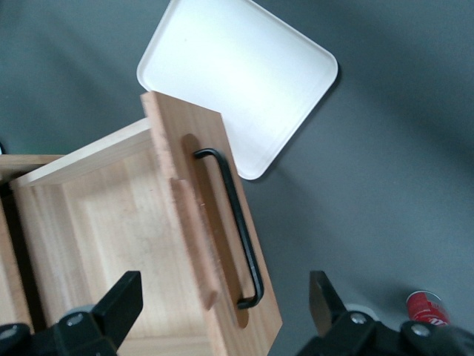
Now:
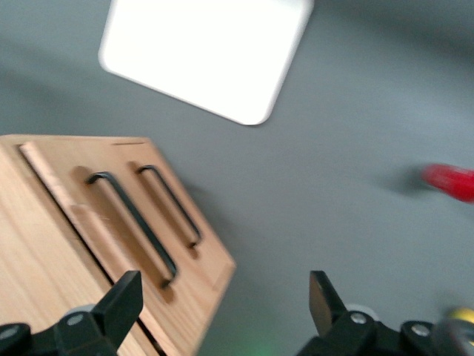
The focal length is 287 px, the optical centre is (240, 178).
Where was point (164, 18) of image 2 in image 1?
[202, 50]
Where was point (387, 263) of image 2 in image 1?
out of view
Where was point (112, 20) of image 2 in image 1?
[158, 38]
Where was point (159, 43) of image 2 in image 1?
[191, 72]
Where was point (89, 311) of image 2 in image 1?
on the gripper
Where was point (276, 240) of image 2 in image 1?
hidden
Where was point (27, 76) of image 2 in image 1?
[82, 68]
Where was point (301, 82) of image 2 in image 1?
[312, 155]
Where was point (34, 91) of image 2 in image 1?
[83, 83]
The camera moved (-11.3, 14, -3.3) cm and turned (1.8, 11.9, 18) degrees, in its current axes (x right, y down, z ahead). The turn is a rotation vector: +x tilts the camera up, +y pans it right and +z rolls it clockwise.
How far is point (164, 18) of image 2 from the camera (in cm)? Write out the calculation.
In image 1: (202, 50)
Lens distortion: small
Corrected for the turn = (202, 50) rotated by (-1.8, -11.9, -18) degrees = (101, 81)
Parallax in x = 101 - 164 = -63 px
Pixels from centre = 101 - 240 = -139 px
Depth = (focal length · move right - pixels from centre · move ahead) / parallax = (287 · (-11.3) - (-139) · (-3.3)) / (-63) = (-3243.1 - 458.7) / (-63) = -3701.8 / (-63) = 58.8 cm
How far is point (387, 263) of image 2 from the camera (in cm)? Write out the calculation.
In image 1: out of view, so can't triangulate
Depth ≈ 57.6 cm
